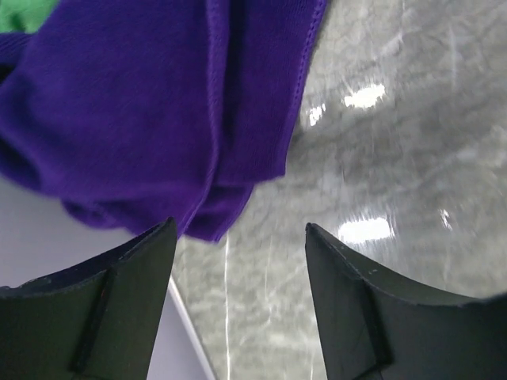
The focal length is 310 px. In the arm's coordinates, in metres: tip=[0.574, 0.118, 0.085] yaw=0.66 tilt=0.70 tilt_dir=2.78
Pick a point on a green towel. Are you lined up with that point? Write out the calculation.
Green towel: pixel (20, 15)
Where the gripper would land if lowered straight down: (283, 193)
Error right in the image ~ -0.146 m
Error up in the image ~ 0.106 m
Image right, in the arm's axes = (cos(yaw), sin(yaw)) = (cos(0.66), sin(0.66)) = (0.790, 0.613)
Image up, in the arm's axes = (-sin(yaw), cos(yaw)) = (-0.613, 0.790)
Move = error right * image right + error up * image up = -0.146 * (0.790, 0.613) + 0.106 * (-0.613, 0.790) = (-0.180, -0.006) m
Goal = tip + move = (0.574, 0.118) + (-0.180, -0.006) = (0.394, 0.112) m
Distance to move = sqrt((-0.180)**2 + (-0.006)**2) = 0.180 m
Lined up (within 0.02 m)? 0.180 >= 0.02, so no
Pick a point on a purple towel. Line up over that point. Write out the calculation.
Purple towel: pixel (148, 111)
Where the gripper would land if lowered straight down: (283, 193)
Error right in the image ~ -0.056 m
Error up in the image ~ 0.054 m
Image right, in the arm's axes = (cos(yaw), sin(yaw)) = (cos(0.66), sin(0.66)) = (0.790, 0.613)
Image up, in the arm's axes = (-sin(yaw), cos(yaw)) = (-0.613, 0.790)
Move = error right * image right + error up * image up = -0.056 * (0.790, 0.613) + 0.054 * (-0.613, 0.790) = (-0.077, 0.008) m
Goal = tip + move = (0.574, 0.118) + (-0.077, 0.008) = (0.497, 0.126) m
Distance to move = sqrt((-0.077)**2 + 0.008**2) = 0.077 m
Lined up before the move (within 0.02 m)? 0.077 >= 0.02, so no
